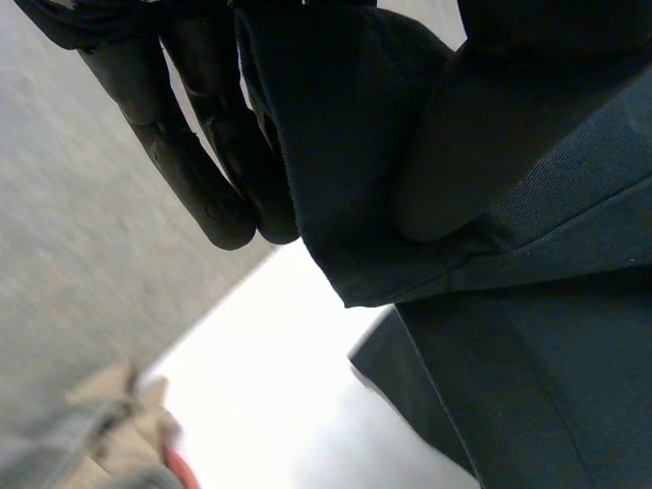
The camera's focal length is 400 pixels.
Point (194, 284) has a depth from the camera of 0.651 metres.
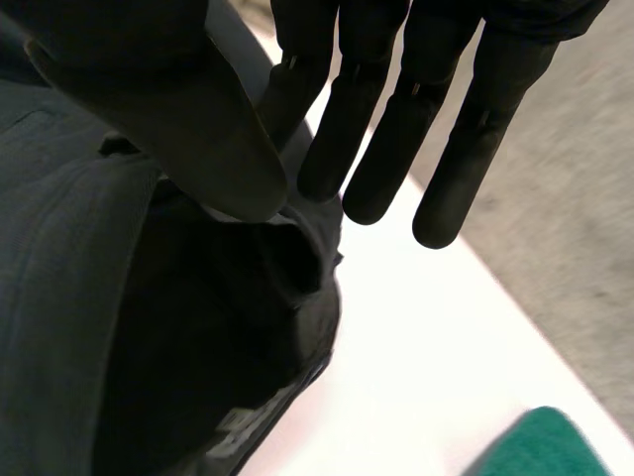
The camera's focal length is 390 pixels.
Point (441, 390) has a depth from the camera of 0.407 metres.
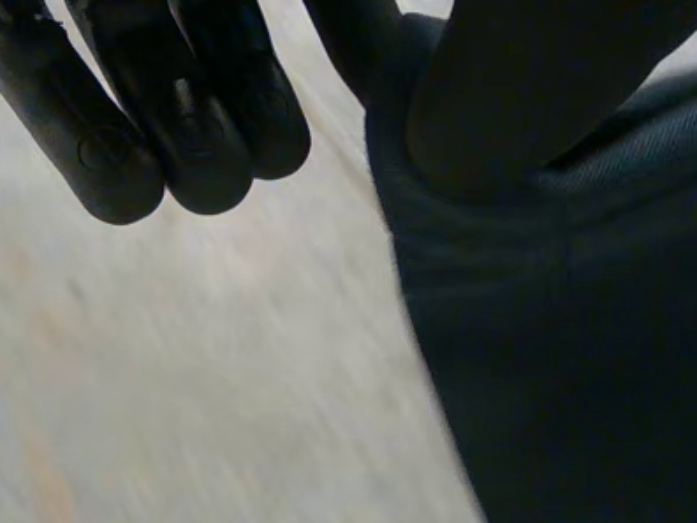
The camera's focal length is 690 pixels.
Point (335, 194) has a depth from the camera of 0.617 metres.
